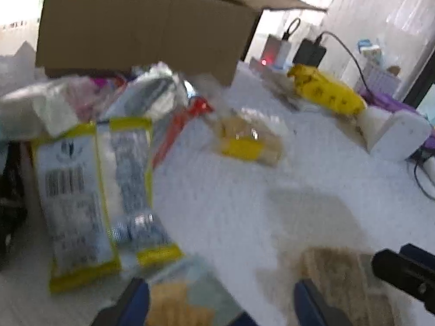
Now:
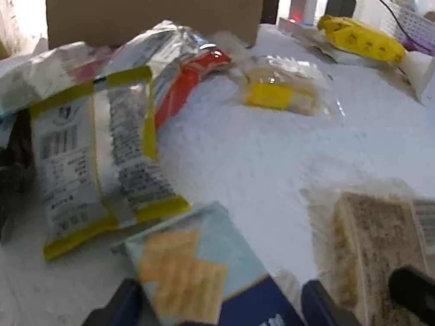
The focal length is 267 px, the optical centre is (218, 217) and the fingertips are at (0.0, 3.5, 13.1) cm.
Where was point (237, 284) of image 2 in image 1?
[223, 321]
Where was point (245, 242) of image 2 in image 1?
[226, 286]
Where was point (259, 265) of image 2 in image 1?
[237, 305]
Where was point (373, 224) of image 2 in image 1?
[330, 268]
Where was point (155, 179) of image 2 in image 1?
[158, 230]
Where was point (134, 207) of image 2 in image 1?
[137, 252]
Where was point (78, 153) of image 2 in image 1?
[86, 196]
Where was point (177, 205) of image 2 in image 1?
[173, 253]
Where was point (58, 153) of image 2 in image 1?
[64, 192]
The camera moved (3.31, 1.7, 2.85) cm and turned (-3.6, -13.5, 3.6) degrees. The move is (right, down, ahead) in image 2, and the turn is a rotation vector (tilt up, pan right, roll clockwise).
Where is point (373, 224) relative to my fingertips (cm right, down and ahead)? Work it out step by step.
In image 1: (330, 268)
Lens distortion: too large to triangulate
Estimated depth ≈ 12.4 cm
Right of the camera ≈ 8.2 cm
Down from the camera ≈ 0.4 cm
From the fingertips = (right, down, depth) - fingertips = (8.2, 0.4, 12.4) - (0.0, 3.5, 13.1) = (8.2, -3.1, -0.7) cm
Between the fingers? no
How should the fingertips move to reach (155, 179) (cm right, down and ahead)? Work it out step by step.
In image 1: (158, 230)
Lens distortion: small
Without the rotation = (158, 230) rotated by (3.6, 13.5, -3.6) degrees = (222, 215)
Shift in x = 222 - 155 = 67 px
Pixels from centre = 222 - 218 = 4 px
Depth = (focal length * move right - pixels from centre * move ahead) / shift = (267 * 3.31 - 4 * 2.85) / 67 = (883.77 - 11.4) / 67 = 872.37 / 67 = 13.0 cm
Right of the camera = (x - centre x) * depth / focal length = (155 - 218) * 13.0 / 267 = -3.1 cm
Down from the camera = (y - centre y) * depth / focal length = (179 - 217) * 13.0 / 267 = -1.9 cm
From the fingertips = (right, down, depth) - fingertips = (-3.1, -1.9, 13.0) - (0.0, 3.5, 13.1) = (-3.1, -5.4, -0.1) cm
Between the fingers? no
